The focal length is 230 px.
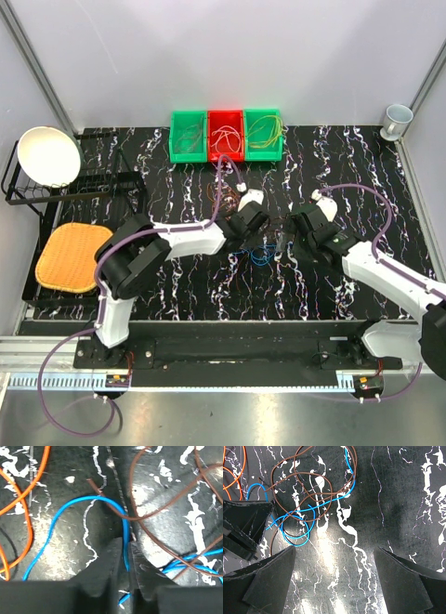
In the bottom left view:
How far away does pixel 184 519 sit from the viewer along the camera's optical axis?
15.1 cm

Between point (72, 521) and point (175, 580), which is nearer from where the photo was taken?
point (175, 580)

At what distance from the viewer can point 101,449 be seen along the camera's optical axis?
0.141 meters

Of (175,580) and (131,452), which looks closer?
(175,580)

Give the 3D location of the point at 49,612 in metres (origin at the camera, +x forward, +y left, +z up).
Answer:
(0.038, 0.010, -0.013)

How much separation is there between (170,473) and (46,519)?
8.5cm

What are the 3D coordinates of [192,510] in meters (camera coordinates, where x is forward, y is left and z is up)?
(0.150, -0.054, 0.013)

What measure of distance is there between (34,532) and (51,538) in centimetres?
1.1

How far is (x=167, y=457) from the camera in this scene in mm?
143

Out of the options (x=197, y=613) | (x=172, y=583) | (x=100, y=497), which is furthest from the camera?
(x=100, y=497)

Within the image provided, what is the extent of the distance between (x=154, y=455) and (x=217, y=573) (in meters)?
0.092

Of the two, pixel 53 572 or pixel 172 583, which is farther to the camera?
pixel 53 572

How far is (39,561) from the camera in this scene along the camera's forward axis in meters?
0.156

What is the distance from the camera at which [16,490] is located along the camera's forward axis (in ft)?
0.470

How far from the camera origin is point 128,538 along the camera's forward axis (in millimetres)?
153

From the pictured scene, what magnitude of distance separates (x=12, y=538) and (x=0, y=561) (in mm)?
18

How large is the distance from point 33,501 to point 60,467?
0.027 meters

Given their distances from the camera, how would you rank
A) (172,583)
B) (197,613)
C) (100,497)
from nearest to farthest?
(197,613) < (172,583) < (100,497)

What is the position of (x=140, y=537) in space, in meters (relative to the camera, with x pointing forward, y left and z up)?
(0.153, -0.019, -0.004)

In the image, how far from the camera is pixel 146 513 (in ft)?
0.492

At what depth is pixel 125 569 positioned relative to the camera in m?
0.157

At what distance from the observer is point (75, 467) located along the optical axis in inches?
5.65

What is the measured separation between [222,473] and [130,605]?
0.104 metres
